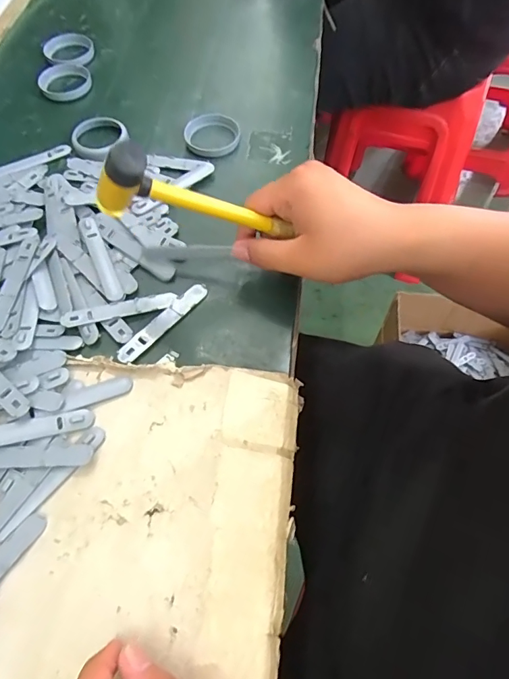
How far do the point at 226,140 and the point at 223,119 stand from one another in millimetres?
28

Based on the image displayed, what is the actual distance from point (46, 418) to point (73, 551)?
0.094 meters

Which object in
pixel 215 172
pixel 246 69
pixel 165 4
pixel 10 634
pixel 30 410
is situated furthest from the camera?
pixel 165 4

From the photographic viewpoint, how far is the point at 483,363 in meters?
1.003

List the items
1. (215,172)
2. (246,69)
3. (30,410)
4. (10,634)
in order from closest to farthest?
(10,634), (30,410), (215,172), (246,69)

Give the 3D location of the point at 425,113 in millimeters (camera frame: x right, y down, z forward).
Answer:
(354, -469, 922)

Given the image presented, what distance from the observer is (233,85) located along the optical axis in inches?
21.15

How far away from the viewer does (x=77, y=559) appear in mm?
288

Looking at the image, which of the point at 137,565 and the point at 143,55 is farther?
the point at 143,55

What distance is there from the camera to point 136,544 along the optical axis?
11.54 inches

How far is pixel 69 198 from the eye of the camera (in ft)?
1.389

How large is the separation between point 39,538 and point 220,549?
4.66 inches

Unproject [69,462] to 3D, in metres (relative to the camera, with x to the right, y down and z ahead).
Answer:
(-0.127, 0.085, 0.306)

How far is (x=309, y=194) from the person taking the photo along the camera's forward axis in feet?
1.028

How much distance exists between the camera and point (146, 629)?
27.1 cm

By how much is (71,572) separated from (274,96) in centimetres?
51.2

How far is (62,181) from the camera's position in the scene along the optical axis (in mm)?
443

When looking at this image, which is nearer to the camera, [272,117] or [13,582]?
[13,582]

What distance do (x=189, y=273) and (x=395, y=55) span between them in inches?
25.92

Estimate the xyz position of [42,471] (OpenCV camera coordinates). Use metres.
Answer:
(-0.147, 0.092, 0.310)

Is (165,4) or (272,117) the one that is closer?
(272,117)

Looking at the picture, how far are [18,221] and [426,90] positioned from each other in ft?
2.483

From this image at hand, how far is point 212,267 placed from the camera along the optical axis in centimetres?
39.7
